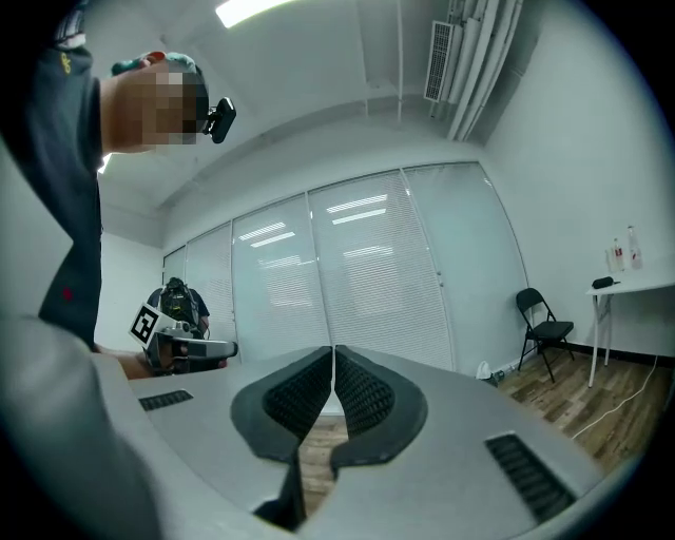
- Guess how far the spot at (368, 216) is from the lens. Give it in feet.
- Approximately 5.2 feet.
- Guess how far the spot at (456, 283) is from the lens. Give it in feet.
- Approximately 4.3 feet.
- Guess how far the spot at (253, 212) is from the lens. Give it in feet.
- Approximately 6.3 feet.
